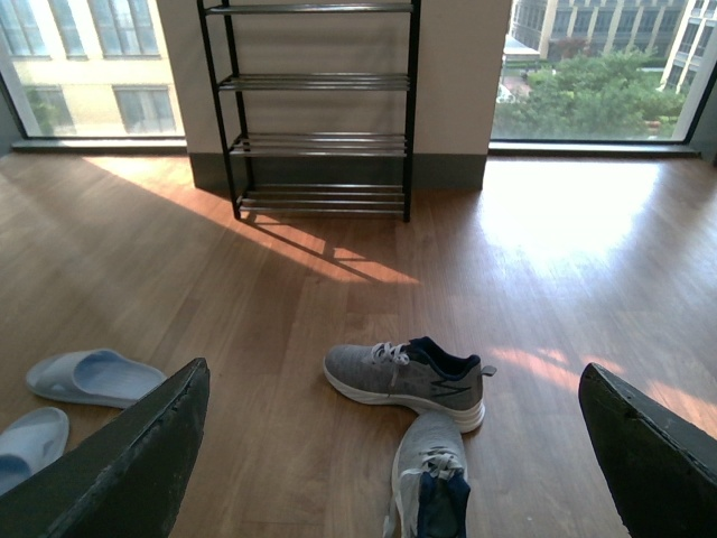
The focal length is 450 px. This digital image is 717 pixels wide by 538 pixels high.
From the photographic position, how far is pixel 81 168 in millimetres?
1591

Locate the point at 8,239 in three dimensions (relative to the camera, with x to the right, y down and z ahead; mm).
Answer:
(-912, -91, 1149)

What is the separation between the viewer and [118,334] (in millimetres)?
835

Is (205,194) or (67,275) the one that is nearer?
(67,275)

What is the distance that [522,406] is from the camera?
2.274ft

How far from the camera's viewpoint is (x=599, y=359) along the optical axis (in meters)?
0.768

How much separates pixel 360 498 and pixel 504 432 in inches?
9.21

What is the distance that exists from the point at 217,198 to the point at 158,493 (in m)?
1.356

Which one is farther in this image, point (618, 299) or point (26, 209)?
point (26, 209)

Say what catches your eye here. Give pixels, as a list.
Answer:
- wall [448, 91]

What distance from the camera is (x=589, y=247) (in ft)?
3.584

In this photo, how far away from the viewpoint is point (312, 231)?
3.835 feet

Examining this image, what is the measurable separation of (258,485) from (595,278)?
0.806 meters

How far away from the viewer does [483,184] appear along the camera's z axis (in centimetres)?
142.6

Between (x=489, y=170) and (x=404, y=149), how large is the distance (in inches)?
15.91

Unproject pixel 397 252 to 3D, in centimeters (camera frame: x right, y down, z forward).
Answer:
(9.1, -5.2, 107.2)

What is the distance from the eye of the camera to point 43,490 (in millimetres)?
60

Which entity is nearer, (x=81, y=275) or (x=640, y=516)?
(x=640, y=516)
